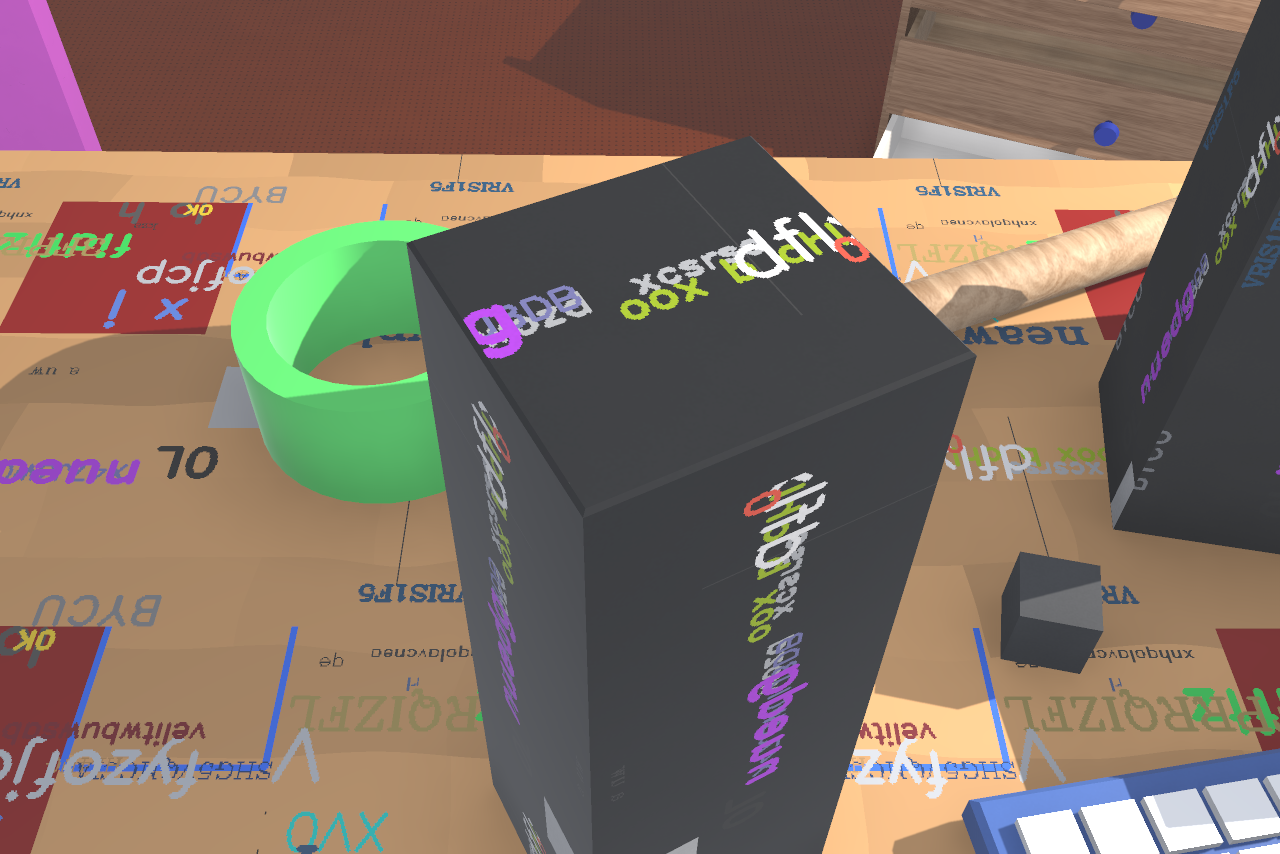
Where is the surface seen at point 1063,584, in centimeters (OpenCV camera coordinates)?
(13.4, 5.0, 38.3)

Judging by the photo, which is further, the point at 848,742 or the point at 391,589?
the point at 391,589

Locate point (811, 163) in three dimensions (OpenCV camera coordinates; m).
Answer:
(0.081, -0.125, 0.574)

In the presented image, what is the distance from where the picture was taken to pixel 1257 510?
1.341ft

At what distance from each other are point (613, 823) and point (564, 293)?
11.4 cm

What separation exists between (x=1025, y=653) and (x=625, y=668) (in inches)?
8.83

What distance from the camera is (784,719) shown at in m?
0.255

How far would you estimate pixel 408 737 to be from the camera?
0.371 metres

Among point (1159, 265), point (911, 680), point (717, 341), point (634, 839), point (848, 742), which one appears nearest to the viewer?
point (717, 341)

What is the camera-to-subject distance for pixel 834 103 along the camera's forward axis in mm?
1720

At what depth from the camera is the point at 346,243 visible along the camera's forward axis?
454 millimetres

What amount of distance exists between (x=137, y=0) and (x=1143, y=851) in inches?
77.07

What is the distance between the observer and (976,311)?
48.2 cm

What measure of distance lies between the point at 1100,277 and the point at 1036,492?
0.381ft

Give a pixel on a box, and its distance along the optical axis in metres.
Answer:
(680, 497), 0.178 metres

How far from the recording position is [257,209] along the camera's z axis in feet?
1.782

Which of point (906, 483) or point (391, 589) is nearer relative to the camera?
point (906, 483)

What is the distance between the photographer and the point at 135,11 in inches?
73.08
